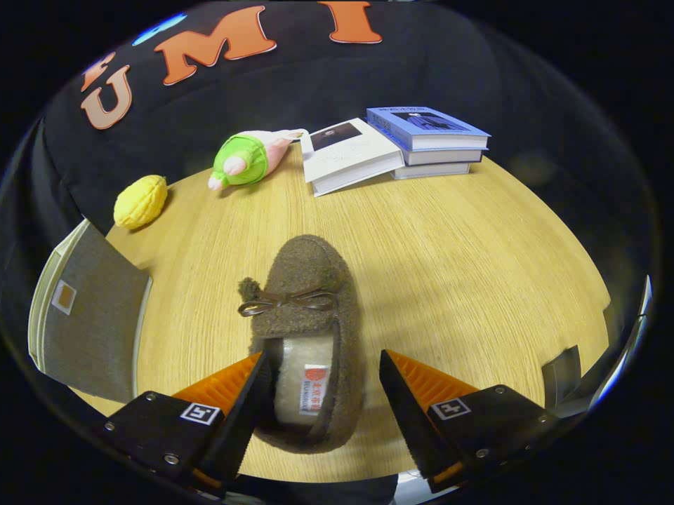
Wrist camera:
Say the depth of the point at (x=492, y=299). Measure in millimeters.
209 millimeters.
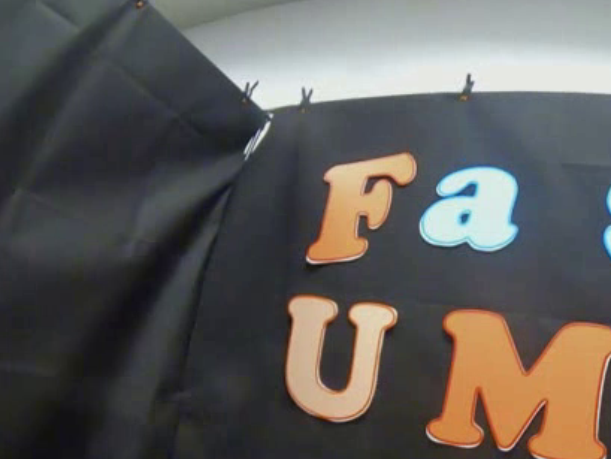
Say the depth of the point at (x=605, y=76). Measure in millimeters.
1689 millimeters.
